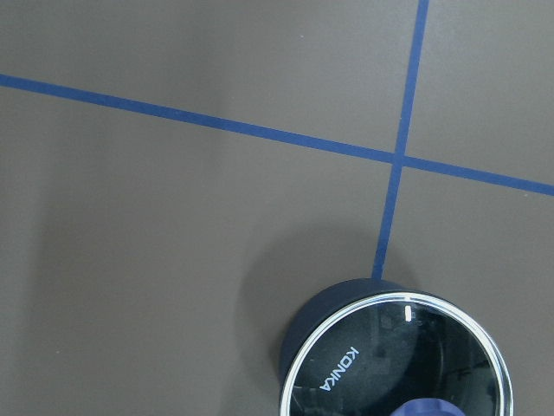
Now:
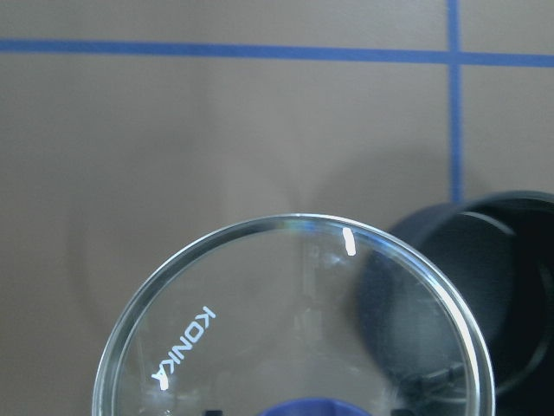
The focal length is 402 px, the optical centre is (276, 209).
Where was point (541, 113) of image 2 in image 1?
[462, 218]
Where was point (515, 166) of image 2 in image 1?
[432, 257]
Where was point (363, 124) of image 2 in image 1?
[314, 201]
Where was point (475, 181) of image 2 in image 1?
[397, 264]
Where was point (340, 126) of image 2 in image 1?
[294, 199]
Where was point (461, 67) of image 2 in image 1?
[404, 168]
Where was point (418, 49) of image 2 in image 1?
[370, 148]
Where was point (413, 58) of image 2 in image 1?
[364, 154]
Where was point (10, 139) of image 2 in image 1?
[17, 161]
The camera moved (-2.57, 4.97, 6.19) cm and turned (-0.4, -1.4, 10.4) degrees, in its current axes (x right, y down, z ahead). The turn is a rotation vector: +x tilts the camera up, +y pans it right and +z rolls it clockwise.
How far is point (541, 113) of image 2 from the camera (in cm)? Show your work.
Same point in image 1: (462, 218)
Lens distortion: small
With the camera's turn undone = (462, 218) rotated by (0.4, 1.4, -10.4) degrees = (472, 180)
Parallax in x = 472 - 541 = -69 px
Pixels from centre = 472 - 276 = 196 px
Depth = (focal length · move right - pixels from centre · move ahead) / parallax = (402 · (-2.57) - 196 · 6.19) / (-69) = (-1033.14 - 1213.24) / (-69) = -2246.38 / (-69) = 32.6 cm
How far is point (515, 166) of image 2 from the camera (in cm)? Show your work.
Same point in image 1: (432, 257)
Lens distortion: small
With the camera's turn undone = (432, 257) rotated by (0.4, 1.4, -10.4) degrees = (449, 225)
Parallax in x = 449 - 515 = -66 px
Pixels from centre = 449 - 276 = 173 px
Depth = (focal length · move right - pixels from centre · move ahead) / parallax = (402 · (-2.57) - 173 · 6.19) / (-66) = (-1033.14 - 1070.87) / (-66) = -2104.01 / (-66) = 31.9 cm
